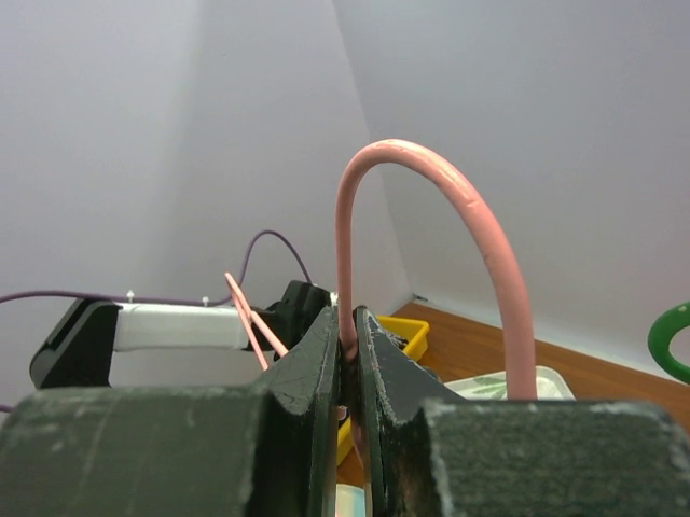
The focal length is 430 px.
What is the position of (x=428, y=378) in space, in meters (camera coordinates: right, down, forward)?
(0.015, 0.023, 0.084)

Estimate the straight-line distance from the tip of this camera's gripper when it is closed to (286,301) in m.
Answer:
0.542

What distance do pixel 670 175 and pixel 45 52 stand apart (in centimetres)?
95.2

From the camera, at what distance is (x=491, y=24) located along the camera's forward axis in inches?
26.96

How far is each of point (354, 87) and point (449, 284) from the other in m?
0.529

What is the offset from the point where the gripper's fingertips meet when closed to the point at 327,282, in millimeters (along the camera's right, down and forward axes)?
(-62, 25, 878)

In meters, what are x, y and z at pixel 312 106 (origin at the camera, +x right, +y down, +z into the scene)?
(-0.091, -0.351, 0.932)

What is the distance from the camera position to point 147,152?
75.6 cm

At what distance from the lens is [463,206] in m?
0.082

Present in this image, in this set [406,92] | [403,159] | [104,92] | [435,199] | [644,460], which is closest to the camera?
[644,460]

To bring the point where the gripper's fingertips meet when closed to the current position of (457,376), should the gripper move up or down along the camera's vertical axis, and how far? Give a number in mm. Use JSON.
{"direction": "down", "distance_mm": 203}

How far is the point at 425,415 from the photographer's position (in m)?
0.033

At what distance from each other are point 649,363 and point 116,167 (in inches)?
38.88

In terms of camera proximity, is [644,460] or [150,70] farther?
[150,70]

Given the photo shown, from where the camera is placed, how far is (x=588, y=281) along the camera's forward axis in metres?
0.770

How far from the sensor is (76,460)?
0.031 metres

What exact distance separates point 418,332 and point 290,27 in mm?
694

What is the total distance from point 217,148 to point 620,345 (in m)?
0.847

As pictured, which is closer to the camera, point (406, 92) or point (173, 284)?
point (173, 284)

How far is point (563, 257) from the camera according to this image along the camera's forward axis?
785 mm

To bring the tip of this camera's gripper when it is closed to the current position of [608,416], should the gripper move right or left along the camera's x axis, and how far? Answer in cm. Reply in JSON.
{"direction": "right", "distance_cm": 2.1}

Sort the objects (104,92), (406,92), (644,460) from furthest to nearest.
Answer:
(406,92), (104,92), (644,460)

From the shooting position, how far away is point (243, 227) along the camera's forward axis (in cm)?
88.0

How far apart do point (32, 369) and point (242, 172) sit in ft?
1.684

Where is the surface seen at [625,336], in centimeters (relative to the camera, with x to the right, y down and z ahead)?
(49.4, 13.0, 76.1)

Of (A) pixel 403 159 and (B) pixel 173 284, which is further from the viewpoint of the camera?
(B) pixel 173 284

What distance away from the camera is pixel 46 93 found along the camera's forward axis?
0.659 meters
